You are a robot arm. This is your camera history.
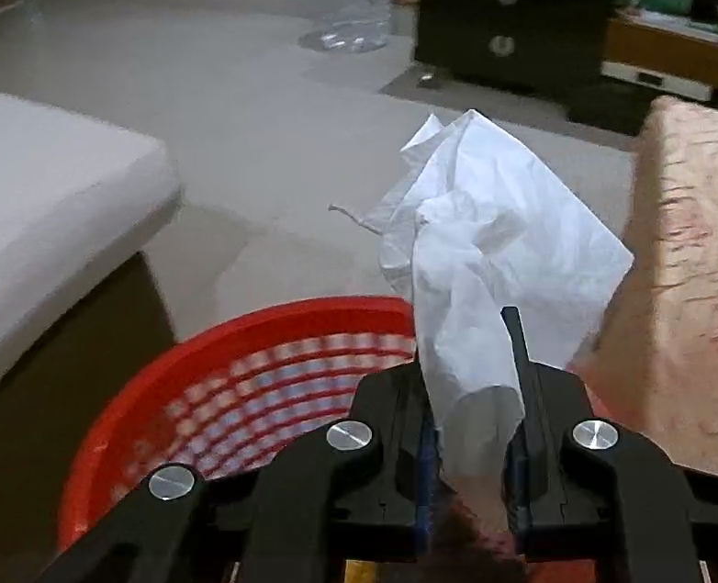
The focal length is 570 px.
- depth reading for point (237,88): 1.55 m.
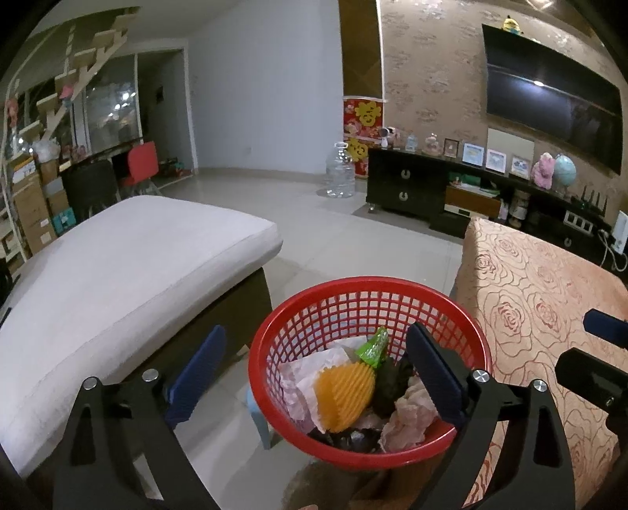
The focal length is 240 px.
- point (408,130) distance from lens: 1.53 m.
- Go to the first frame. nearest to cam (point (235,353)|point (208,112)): Point (235,353).
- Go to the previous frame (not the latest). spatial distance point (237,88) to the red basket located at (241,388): 1.46 m.
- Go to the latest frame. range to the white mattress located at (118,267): 0.35 m.
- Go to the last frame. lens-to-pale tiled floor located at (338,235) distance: 1.35 m.
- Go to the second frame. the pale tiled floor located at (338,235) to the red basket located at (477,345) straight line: 1.19 m.
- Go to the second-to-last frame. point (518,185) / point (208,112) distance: 1.46 m.
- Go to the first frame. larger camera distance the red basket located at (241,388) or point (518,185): The red basket located at (241,388).
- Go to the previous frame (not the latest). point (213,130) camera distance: 1.38 m.
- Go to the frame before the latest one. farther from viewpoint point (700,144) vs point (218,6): Point (218,6).
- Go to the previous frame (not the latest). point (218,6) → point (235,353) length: 2.33 m.
